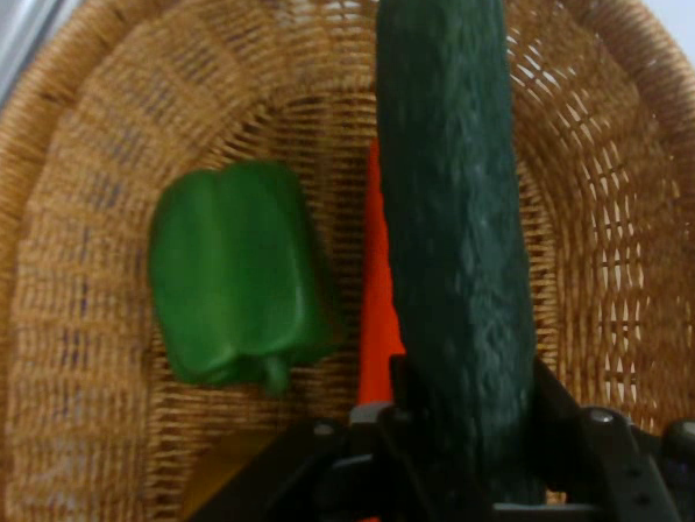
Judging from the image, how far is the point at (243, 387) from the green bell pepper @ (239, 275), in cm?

6.2

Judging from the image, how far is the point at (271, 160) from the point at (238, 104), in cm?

2.9

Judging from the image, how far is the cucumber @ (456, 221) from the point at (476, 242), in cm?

0.6

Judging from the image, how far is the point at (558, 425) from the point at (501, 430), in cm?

1.1

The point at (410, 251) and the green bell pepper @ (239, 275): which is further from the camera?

green bell pepper @ (239, 275)

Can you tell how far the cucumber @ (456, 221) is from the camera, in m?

0.141

